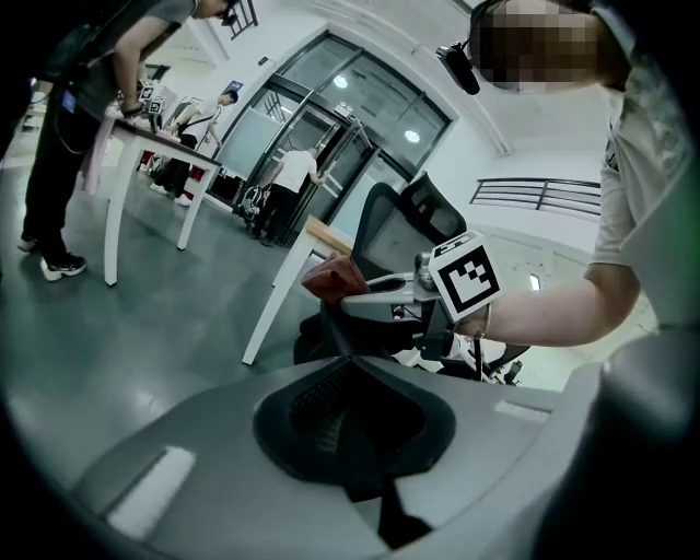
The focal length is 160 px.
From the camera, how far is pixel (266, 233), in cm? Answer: 252.6 cm
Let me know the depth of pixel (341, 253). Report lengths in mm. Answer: 568 mm
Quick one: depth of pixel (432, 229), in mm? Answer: 585 mm
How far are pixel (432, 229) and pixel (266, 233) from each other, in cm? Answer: 262.6 cm
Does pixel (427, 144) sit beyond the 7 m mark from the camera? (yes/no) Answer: no
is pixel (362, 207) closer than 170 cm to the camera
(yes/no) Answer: no
